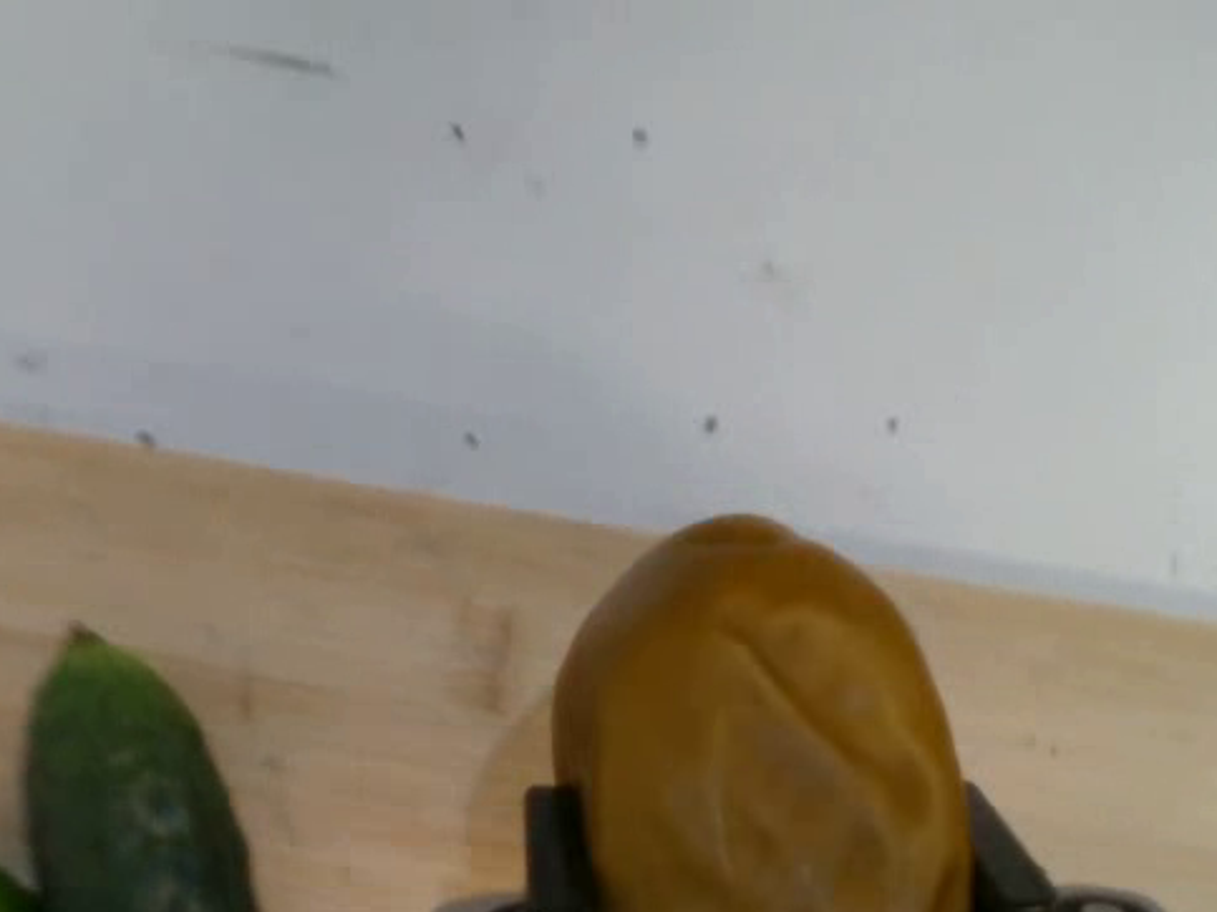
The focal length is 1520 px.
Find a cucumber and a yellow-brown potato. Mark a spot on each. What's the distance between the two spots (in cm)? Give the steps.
Cucumber: at (132, 860), depth ≈ 26.3 cm
Yellow-brown potato: at (764, 782), depth ≈ 15.3 cm
Offset in the image plane ≈ 9.2 cm
Depth offset = 26.3 − 15.3 = 11.0 cm
Straight-line distance = √(offset in the image plane² + depth offset²) = √(9.2² + 11.0²) = 14.3 cm
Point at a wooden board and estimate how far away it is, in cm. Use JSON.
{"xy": [296, 605], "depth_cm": 31.9}
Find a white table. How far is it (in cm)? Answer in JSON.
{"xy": [674, 228], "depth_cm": 35.5}
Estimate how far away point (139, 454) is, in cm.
33.1
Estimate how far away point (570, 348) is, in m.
0.350
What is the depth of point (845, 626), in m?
0.162
